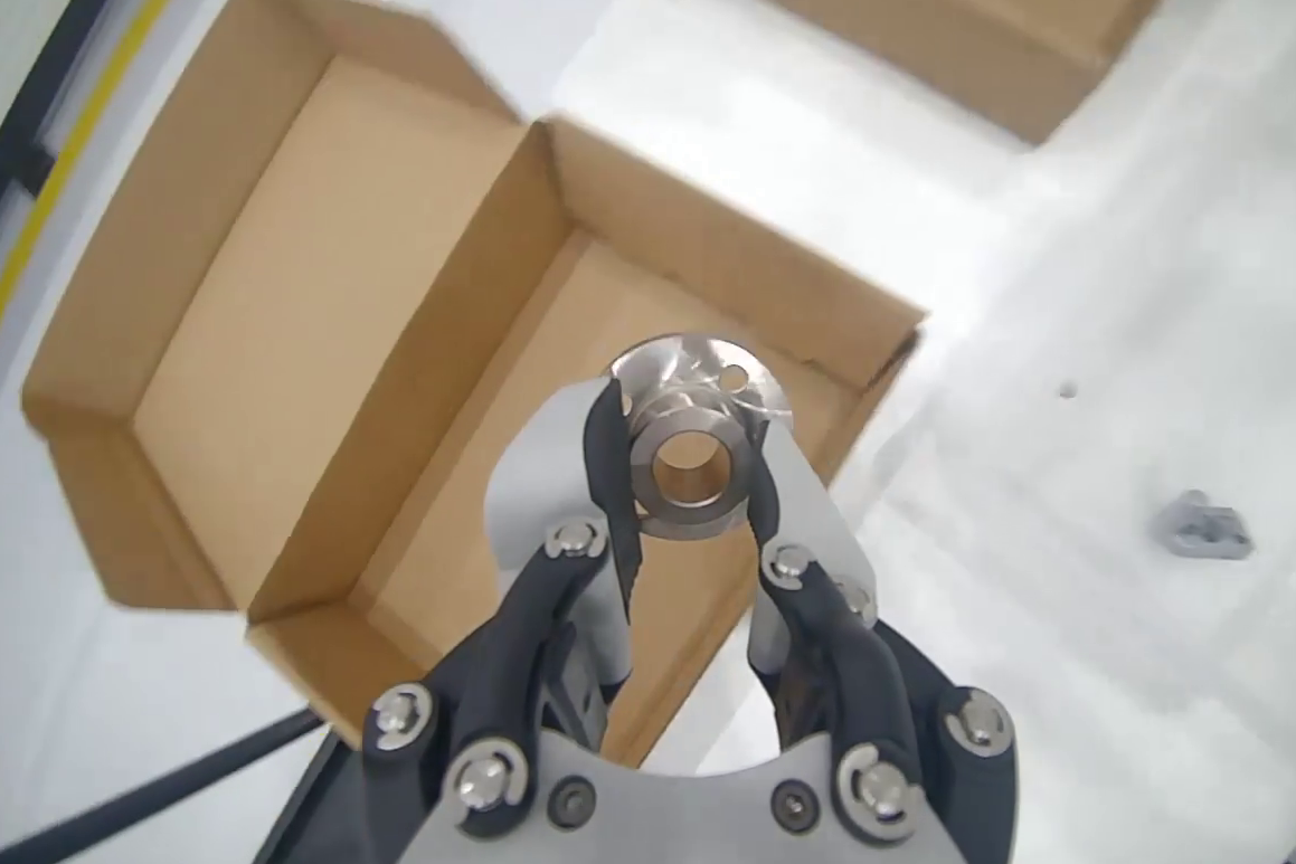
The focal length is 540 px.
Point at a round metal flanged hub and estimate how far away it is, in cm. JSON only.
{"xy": [693, 393], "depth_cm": 13.4}
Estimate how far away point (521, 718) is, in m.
0.069
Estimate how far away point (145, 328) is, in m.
0.327
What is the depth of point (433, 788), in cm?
6.8
